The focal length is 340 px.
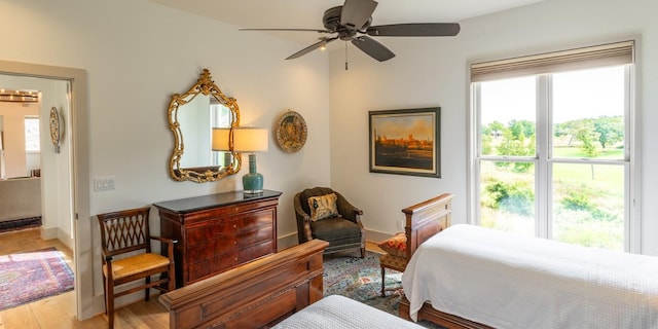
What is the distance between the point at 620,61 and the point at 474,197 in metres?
1.90

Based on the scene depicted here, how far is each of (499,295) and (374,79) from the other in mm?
3369

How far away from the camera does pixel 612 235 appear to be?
132 inches

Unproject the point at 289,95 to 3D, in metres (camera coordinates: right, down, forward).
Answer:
(-0.56, -0.97, 4.82)

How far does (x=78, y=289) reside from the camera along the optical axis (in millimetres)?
2971

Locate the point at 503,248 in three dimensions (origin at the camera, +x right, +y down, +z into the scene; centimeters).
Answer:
(129, 62, 254)

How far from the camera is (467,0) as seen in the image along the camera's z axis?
3400 mm

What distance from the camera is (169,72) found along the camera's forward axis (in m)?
3.51

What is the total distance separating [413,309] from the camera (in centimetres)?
261

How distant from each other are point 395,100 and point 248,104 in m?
1.95

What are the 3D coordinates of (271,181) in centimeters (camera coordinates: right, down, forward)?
(-77, 23, 462)

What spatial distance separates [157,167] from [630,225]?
15.0 feet

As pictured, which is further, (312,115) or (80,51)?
(312,115)

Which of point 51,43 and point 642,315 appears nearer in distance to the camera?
point 642,315

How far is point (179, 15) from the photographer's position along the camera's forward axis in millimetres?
3580

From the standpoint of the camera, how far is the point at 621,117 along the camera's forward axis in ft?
10.7

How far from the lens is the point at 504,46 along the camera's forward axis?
3756 mm

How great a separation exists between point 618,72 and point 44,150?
24.6 feet

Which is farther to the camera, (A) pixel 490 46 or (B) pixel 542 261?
(A) pixel 490 46

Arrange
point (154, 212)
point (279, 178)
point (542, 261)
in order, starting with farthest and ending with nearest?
point (279, 178) → point (154, 212) → point (542, 261)

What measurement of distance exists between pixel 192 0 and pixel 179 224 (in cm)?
216

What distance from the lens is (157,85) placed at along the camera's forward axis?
344 centimetres

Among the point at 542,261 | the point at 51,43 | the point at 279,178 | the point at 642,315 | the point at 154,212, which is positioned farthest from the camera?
the point at 279,178
